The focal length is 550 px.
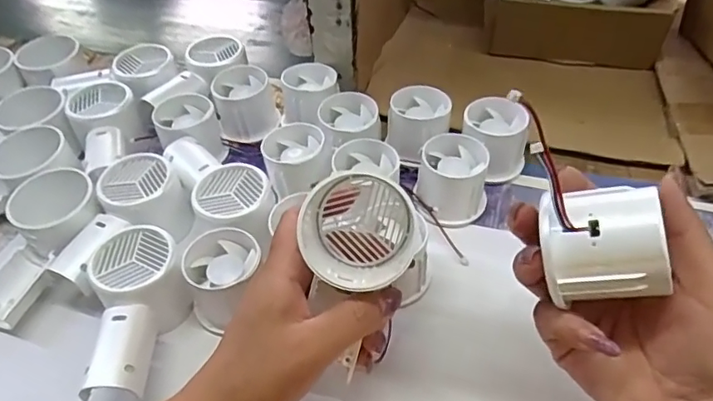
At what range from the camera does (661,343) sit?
258 mm

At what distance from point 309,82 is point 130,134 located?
166mm

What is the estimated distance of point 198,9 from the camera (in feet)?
5.63

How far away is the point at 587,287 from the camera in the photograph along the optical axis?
0.822 ft

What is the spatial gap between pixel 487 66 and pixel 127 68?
14.57 inches

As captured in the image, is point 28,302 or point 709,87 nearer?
point 28,302

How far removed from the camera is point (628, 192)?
254mm

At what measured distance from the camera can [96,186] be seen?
40.6 cm

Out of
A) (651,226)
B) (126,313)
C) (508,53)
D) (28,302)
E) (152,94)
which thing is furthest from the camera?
(508,53)

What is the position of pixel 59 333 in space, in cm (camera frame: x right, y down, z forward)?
(-20.2, 9.0, 37.4)

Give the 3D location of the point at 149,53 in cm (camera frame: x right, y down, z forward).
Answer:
(-19.7, -14.0, 52.5)

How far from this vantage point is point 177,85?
0.50 m

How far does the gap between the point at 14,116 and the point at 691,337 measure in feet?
1.77

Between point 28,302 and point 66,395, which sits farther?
point 28,302

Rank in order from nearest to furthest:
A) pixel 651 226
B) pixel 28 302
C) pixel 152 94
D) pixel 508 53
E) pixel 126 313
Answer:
pixel 651 226
pixel 126 313
pixel 28 302
pixel 152 94
pixel 508 53

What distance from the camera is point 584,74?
1.913ft

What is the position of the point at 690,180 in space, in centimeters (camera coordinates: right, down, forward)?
(26.5, -1.6, 43.7)

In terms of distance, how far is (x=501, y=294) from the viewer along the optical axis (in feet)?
1.27

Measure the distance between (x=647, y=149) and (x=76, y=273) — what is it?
18.02 inches

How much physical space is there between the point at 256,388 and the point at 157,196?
197 mm

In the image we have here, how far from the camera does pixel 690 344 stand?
25.0 cm

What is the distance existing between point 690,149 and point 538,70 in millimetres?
186

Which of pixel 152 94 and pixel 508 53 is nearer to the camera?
pixel 152 94
